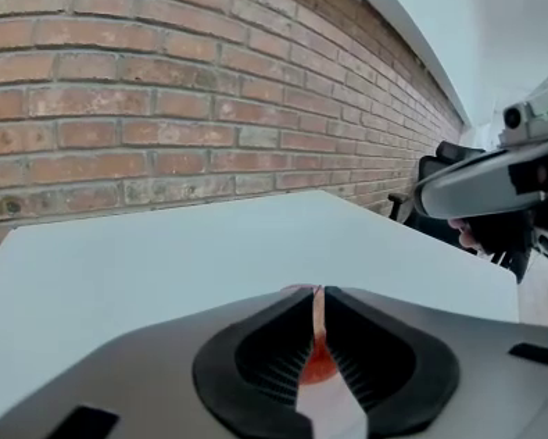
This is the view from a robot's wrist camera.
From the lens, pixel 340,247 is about 36.4 cm away.
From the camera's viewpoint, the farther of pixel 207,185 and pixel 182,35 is pixel 207,185.
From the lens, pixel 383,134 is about 80.4 cm away.
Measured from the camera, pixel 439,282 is 26.6 cm away.
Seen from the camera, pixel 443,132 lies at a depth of 138.7 cm.
